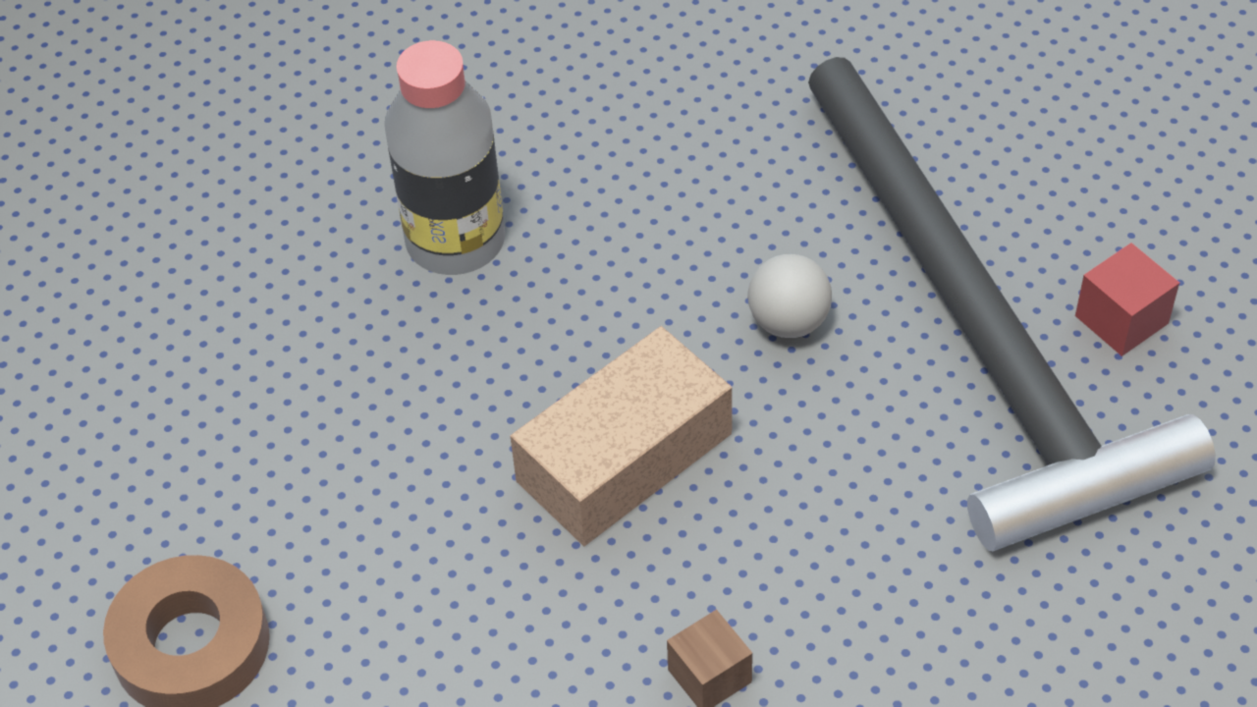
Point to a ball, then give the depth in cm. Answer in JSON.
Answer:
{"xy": [790, 296], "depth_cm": 101.8}

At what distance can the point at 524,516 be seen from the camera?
0.992 meters

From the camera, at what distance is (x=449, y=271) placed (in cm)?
107.6

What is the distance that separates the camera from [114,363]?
1.052 metres

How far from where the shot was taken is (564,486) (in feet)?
3.135

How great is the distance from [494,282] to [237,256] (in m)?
0.131

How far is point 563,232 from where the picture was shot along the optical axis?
3.585ft

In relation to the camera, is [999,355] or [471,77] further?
[471,77]

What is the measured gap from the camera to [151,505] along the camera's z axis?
1.002m

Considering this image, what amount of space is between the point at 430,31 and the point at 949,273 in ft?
1.065

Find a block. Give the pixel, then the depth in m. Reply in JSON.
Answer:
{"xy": [1126, 299], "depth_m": 1.016}

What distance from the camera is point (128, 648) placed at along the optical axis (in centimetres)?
93.5

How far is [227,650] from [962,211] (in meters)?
0.423

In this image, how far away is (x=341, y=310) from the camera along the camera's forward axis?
1067 millimetres

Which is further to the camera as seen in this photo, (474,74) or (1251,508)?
(474,74)

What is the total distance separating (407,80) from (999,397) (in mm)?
311

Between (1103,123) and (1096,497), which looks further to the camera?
(1103,123)

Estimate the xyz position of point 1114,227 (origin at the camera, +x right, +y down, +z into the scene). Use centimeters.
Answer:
(24.0, -6.2, 108.3)

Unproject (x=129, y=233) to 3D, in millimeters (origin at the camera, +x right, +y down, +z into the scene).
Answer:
(-251, -61, 1101)
